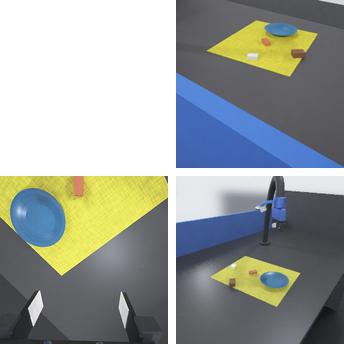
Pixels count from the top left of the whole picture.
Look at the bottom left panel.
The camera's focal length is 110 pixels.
Relative to the gripper, the plate is on the left.
Measured from the fingertips in the gripper frame, the block lies 1.8 centimetres left, 14.4 centimetres up and 22.8 centimetres forward.
The plate lies ahead of the gripper tips, along the gripper axis, by 24.4 centimetres.
